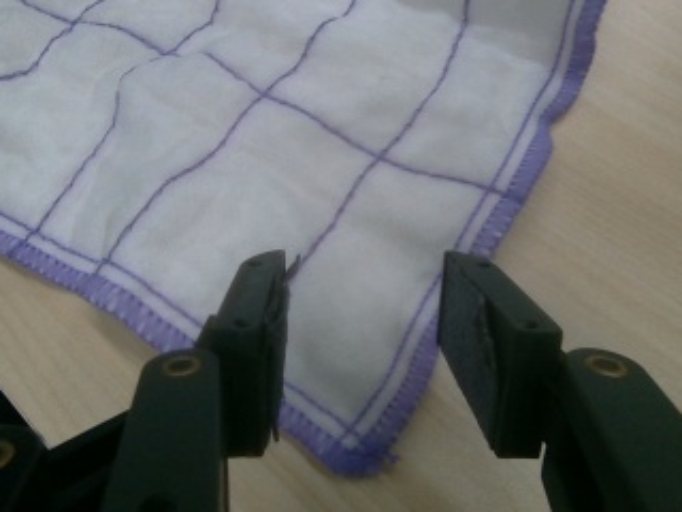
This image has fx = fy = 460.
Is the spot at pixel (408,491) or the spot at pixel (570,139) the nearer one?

the spot at pixel (408,491)

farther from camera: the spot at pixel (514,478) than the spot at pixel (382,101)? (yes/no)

no

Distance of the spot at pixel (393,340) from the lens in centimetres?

~13.7 cm

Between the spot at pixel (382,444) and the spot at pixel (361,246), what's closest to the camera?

the spot at pixel (382,444)

